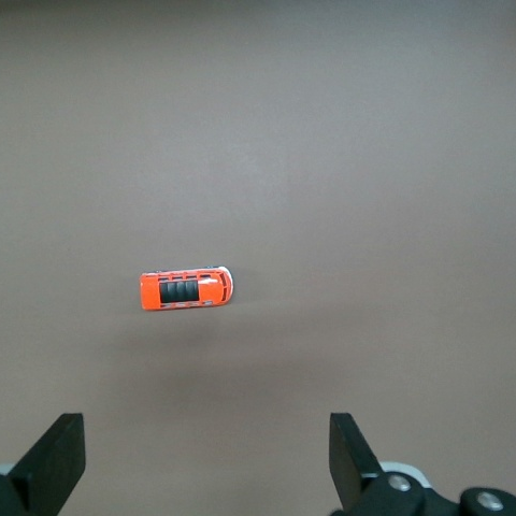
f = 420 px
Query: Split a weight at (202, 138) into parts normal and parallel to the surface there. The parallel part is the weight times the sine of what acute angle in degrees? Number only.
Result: 0
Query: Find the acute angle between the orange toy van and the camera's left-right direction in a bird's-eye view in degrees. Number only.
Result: 3
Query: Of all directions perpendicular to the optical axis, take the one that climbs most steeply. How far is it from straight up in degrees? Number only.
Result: 84
